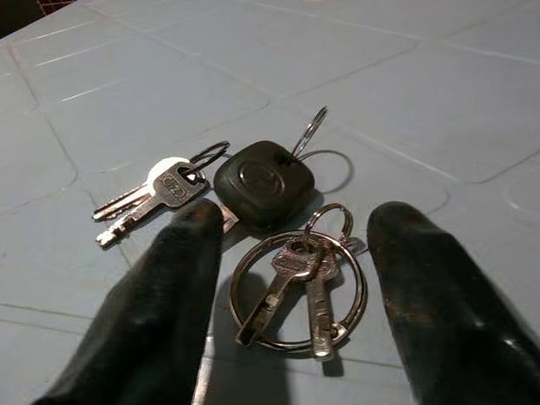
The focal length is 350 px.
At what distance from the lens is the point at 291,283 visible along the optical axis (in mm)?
108

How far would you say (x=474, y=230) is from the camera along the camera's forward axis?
115mm

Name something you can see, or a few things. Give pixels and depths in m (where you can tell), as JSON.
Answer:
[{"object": "black square fob", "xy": [263, 182], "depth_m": 0.126}, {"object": "big split ring", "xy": [298, 291]}]

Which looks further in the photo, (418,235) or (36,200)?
(36,200)

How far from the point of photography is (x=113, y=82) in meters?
0.264

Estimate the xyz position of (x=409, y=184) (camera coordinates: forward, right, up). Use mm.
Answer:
(134, 53, 7)

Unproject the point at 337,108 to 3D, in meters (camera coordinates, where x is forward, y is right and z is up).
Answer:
(0.181, 0.035, 0.048)

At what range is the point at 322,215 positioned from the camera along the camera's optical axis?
0.128m

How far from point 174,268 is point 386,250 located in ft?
0.184

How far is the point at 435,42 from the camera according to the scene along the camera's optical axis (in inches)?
8.66

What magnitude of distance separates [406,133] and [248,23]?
0.215 metres

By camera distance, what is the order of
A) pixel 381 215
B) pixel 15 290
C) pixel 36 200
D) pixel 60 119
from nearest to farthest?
pixel 381 215
pixel 15 290
pixel 36 200
pixel 60 119

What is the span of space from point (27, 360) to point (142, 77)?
0.206m

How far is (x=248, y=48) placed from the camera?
266 mm

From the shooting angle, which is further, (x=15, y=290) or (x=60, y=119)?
(x=60, y=119)

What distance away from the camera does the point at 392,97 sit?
7.09 inches

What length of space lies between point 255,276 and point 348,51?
0.177 metres

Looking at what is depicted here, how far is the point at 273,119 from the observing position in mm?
183
